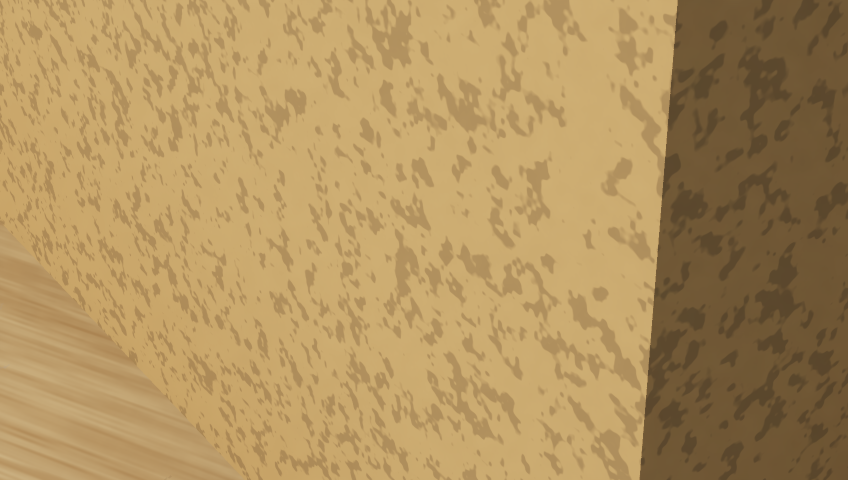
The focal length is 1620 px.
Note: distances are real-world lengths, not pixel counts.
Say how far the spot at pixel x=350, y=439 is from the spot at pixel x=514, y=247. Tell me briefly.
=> Looks like 0.077 meters.
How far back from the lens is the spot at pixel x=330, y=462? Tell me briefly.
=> Maybe 0.287 meters.
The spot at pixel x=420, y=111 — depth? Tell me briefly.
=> Around 0.219 meters.
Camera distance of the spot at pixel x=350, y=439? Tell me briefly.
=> Around 0.276 meters.
